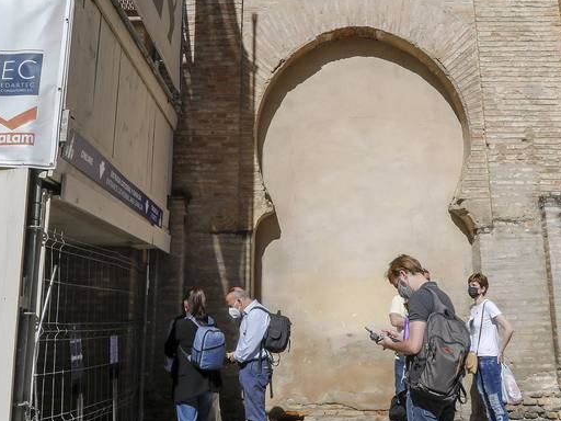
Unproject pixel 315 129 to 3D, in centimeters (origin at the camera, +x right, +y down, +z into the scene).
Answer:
(43, -100, 842)

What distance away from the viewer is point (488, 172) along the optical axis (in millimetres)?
7859

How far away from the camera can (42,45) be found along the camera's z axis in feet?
13.6

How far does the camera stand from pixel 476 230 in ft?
25.4

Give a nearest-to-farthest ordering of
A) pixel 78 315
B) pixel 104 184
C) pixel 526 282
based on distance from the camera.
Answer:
pixel 104 184 → pixel 78 315 → pixel 526 282

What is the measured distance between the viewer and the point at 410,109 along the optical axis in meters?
8.42

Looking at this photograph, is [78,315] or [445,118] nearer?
[78,315]

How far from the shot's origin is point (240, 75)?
26.7 feet

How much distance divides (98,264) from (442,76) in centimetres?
451

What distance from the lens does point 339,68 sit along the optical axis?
28.0 ft

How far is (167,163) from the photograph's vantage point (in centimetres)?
747

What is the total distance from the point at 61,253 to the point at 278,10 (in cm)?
495

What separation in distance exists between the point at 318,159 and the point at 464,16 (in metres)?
2.50

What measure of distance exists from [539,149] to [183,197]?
13.3 feet

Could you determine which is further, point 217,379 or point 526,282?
point 526,282

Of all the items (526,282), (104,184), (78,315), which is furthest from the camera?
(526,282)

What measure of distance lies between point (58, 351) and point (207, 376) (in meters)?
1.24

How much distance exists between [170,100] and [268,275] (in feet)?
7.59

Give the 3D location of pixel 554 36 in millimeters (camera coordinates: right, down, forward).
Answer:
(3320, -2104, 8150)

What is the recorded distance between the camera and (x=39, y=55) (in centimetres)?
412

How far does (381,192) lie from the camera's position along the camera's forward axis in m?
8.25

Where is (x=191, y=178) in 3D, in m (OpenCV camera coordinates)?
(-0.99, -0.39, 7.92)

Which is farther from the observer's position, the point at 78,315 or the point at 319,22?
the point at 319,22
